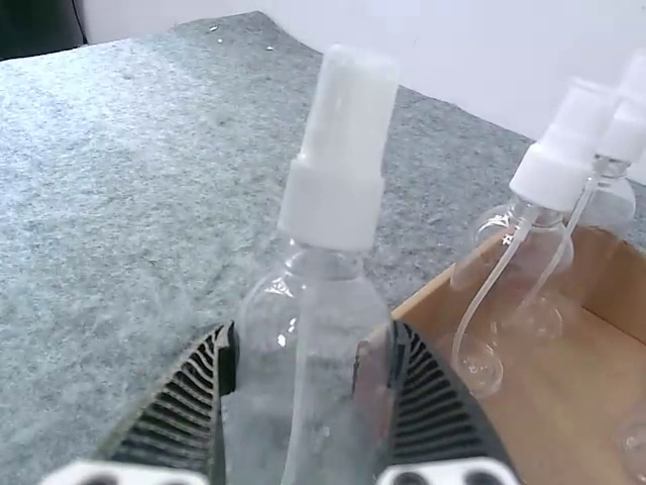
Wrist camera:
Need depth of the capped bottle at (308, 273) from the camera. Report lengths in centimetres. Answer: 11.0 cm.
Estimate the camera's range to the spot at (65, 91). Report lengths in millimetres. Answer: 477 mm.
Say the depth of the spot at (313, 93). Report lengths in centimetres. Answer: 53.2 cm.
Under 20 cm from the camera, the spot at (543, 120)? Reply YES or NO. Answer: NO.
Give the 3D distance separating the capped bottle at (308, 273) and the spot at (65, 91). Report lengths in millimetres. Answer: 487 mm.
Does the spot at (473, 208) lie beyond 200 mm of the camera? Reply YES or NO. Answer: YES.
